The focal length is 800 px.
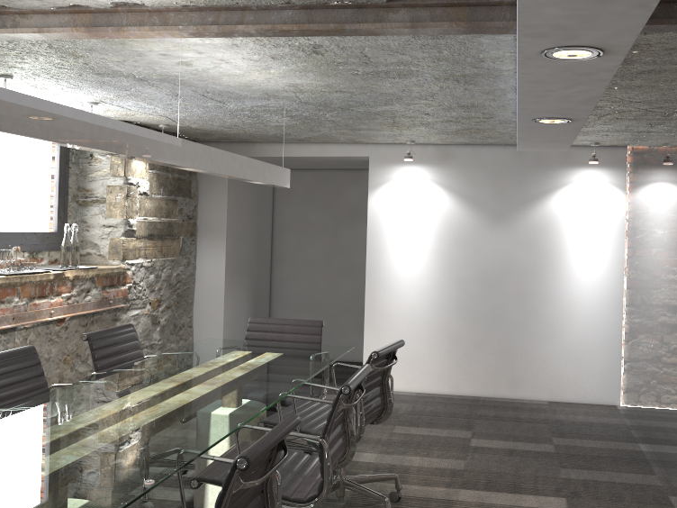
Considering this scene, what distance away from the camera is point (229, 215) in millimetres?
7320

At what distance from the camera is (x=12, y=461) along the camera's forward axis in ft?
7.66

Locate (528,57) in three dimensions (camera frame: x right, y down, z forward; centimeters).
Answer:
(66, -68, 273)

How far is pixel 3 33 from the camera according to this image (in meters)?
2.92

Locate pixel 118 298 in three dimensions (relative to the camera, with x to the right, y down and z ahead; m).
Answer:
(-1.59, 0.32, 5.89)

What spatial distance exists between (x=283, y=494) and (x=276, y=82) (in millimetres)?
2160

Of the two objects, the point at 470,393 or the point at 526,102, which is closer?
the point at 526,102

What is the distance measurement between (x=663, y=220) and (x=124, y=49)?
3274mm

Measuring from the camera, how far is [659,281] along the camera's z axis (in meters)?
4.88

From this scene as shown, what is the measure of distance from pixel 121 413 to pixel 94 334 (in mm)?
1275

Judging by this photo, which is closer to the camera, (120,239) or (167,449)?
(167,449)

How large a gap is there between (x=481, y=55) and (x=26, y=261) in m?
3.56

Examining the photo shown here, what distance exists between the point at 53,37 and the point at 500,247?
4.55 meters

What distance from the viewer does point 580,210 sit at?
6577 millimetres

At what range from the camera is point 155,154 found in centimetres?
301

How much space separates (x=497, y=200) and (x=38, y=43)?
13.8 ft

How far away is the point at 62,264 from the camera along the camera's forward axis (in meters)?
5.37

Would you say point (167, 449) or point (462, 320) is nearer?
point (167, 449)

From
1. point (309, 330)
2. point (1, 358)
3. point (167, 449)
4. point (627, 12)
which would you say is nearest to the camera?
point (627, 12)

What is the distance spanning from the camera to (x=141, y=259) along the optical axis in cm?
630

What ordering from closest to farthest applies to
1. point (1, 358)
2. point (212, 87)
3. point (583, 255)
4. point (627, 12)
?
point (627, 12) → point (1, 358) → point (212, 87) → point (583, 255)

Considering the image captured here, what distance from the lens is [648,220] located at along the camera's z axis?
17.5ft

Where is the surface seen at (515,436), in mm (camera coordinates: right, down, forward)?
(1221, 1256, 5501)
